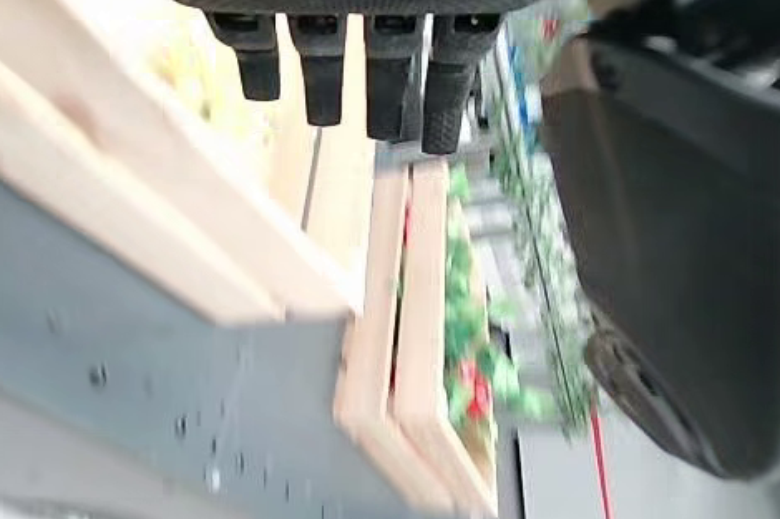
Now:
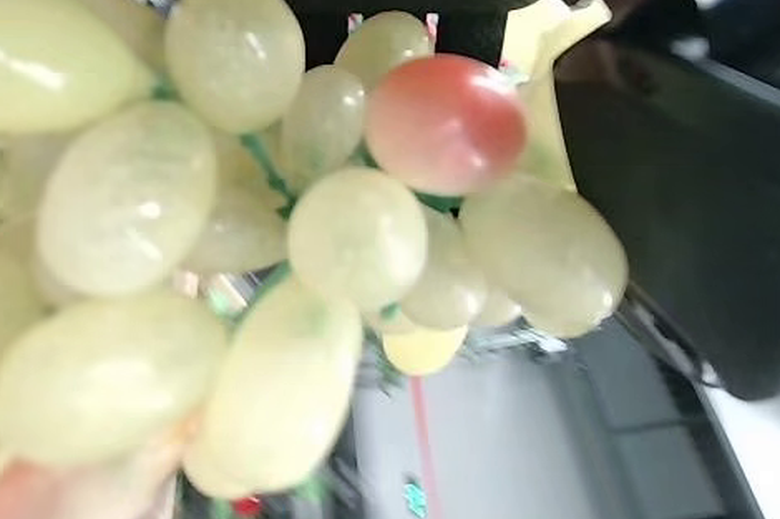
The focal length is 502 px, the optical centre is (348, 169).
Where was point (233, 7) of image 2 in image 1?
moved
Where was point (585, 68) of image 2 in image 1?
on the gripper
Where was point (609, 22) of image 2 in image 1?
on the gripper
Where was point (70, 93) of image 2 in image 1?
out of view
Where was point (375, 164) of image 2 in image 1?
out of view
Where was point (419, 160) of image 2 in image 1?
out of view
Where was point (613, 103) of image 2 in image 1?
on the gripper
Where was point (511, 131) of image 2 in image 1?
out of view
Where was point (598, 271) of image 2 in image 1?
out of view
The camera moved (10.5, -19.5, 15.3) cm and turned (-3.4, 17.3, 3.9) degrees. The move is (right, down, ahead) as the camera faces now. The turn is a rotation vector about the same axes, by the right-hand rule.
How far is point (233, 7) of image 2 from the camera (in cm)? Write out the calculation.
Match in image 1: it moved, so can't triangulate
Depth by eye ≈ 6.5 cm
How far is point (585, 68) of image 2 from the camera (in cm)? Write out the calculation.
Match in image 1: it moves with the camera, so can't triangulate
Depth by eye ≈ 6.7 cm
